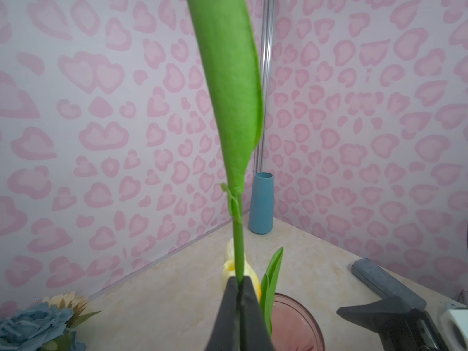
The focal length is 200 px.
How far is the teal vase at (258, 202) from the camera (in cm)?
77.3
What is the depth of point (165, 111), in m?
0.568
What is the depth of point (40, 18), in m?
0.359
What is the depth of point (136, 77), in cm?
49.6
